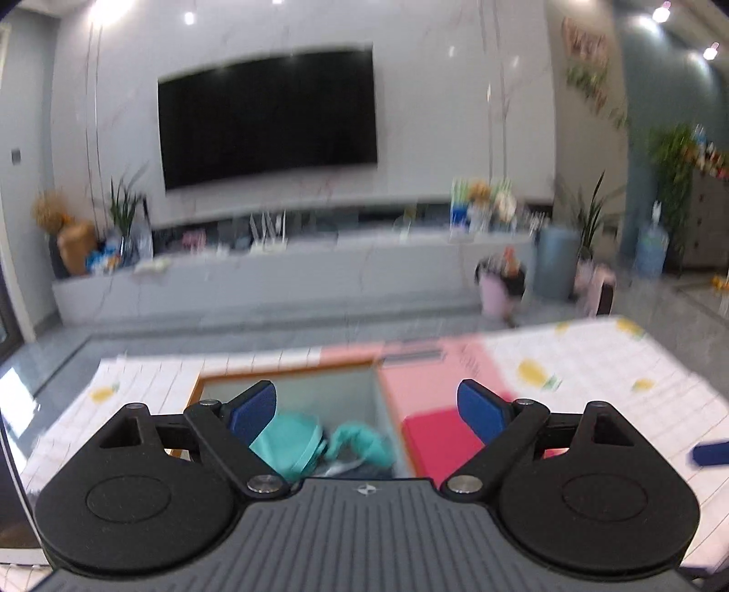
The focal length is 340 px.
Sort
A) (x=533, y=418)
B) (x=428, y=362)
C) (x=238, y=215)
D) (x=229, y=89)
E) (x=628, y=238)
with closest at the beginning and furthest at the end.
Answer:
(x=533, y=418), (x=428, y=362), (x=229, y=89), (x=238, y=215), (x=628, y=238)

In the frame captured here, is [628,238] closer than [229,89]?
No

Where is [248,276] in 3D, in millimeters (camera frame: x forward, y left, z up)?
(1630, 593, 149)

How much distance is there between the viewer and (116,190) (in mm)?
1548

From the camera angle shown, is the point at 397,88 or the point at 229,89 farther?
the point at 397,88

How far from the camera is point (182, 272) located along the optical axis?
1.580m

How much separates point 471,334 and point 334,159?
3.469ft

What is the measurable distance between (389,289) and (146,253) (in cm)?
141.5

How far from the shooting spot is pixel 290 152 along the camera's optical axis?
154.9 cm

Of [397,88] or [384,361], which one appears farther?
[397,88]

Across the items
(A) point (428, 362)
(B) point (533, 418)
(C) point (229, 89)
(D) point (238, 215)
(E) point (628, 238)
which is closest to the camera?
(B) point (533, 418)

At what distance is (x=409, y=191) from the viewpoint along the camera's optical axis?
178.6 cm

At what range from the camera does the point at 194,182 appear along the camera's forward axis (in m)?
1.544

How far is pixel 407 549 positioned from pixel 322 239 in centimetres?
175.4

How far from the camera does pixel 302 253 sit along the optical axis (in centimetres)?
161.5

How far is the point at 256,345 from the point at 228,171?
90.1 cm

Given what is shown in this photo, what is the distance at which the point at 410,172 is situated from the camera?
173.7 centimetres

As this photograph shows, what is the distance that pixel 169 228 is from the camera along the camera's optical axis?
1714mm

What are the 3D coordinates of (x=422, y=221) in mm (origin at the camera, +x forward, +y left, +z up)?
(1865, -304, 476)

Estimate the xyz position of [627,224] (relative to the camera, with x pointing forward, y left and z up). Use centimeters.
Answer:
(198.7, -196.3, 61.6)

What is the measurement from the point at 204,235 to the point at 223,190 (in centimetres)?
28.5

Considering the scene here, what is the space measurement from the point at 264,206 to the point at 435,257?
3.093ft

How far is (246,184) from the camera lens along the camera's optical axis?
166.8 centimetres
